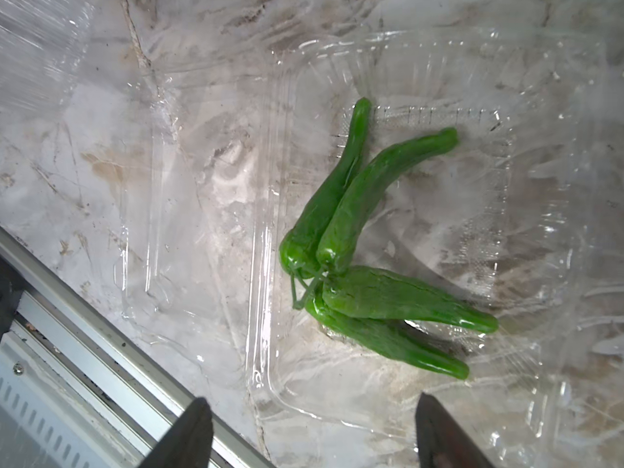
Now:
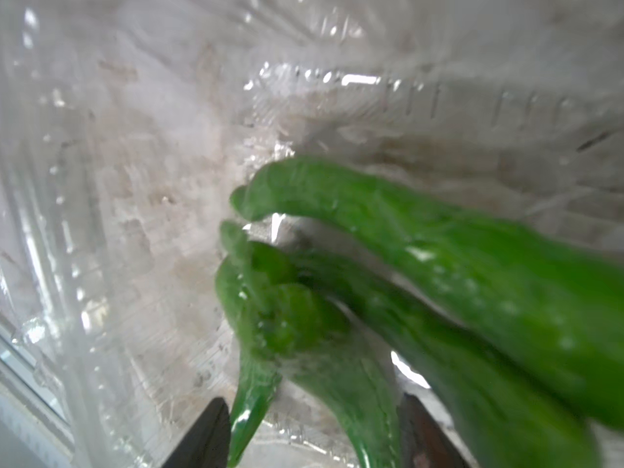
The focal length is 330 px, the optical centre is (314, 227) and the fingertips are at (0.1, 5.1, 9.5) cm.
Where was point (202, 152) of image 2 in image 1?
[323, 151]
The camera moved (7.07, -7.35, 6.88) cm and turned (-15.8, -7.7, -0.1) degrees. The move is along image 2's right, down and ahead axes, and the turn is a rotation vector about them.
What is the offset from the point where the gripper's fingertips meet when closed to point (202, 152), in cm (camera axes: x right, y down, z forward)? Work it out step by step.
Same point in image 1: (323, 151)
Lens distortion: small
Without the rotation = (323, 151) rotated by (15.8, 7.7, 0.1) degrees = (372, 44)
Parallax in x = 372 − 202 = 170 px
Pixels from centre = 372 − 314 = 58 px
Depth = (focal length × move right − pixels from centre × move ahead) / parallax = (330 × 7.07 − 58 × 6.88) / 170 = (2333.1 − 399.04) / 170 = 1934.06 / 170 = 11.4 cm
Right of the camera ≈ -3.9 cm
Down from the camera ≈ -2.4 cm
From the fingertips = (right, down, depth) − fingertips = (-3.9, -2.4, 11.4) − (0.1, 5.1, 9.5) = (-4.0, -7.5, 1.9) cm
If I closed now, would that point be between the fingertips? no
